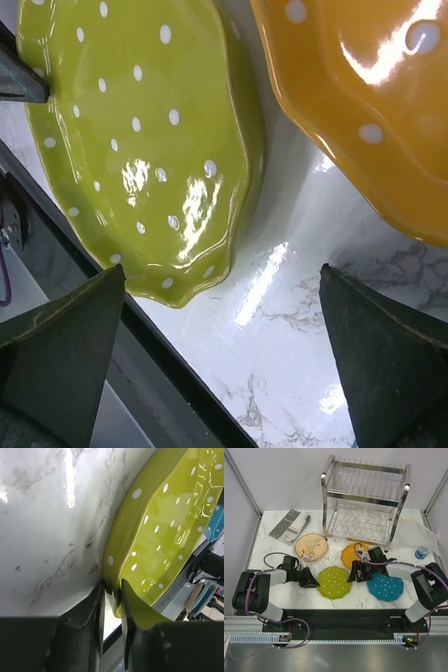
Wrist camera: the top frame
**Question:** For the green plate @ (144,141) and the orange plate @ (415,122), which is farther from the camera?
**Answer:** the green plate

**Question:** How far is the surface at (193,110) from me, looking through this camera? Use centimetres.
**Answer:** roughly 16.1 centimetres

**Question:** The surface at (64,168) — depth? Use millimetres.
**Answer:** roughly 262 millimetres

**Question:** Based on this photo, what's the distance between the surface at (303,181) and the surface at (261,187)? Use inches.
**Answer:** roughly 0.8 inches

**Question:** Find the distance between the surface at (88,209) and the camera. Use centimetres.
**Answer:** roughly 26.0 centimetres

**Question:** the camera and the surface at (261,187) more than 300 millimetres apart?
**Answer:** nope

